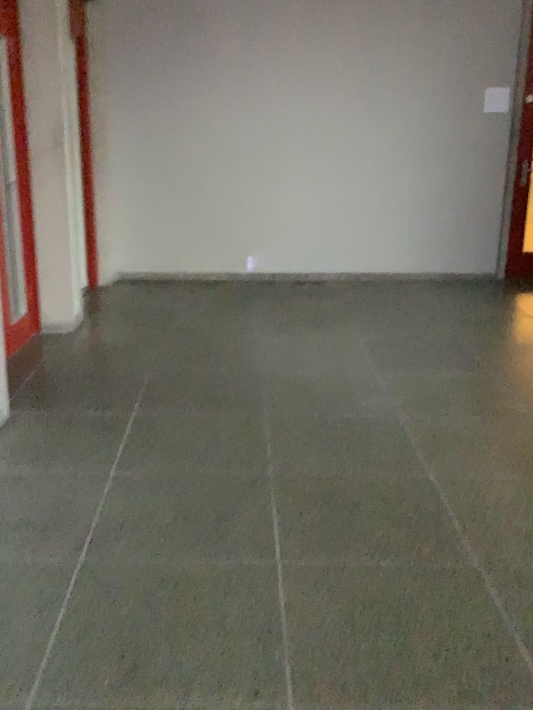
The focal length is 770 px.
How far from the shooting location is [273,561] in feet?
8.97

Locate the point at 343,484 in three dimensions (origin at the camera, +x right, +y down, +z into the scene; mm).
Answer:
(321, 546, 3313)

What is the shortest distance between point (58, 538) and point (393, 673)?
50.6 inches

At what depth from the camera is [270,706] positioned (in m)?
2.08

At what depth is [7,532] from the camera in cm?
286

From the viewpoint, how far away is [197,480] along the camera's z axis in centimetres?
331

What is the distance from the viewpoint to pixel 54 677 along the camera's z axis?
2.15 m

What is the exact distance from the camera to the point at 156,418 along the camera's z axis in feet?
12.9

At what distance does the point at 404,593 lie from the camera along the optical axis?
8.46 ft

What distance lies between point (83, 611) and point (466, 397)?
8.67 ft

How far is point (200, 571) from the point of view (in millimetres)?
2651

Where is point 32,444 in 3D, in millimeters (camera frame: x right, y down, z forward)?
(-1099, 421, 3617)

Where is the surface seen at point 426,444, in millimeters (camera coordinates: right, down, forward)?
(760, 423, 3731)

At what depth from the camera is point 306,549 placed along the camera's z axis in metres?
2.81

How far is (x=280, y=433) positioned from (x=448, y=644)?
1606mm
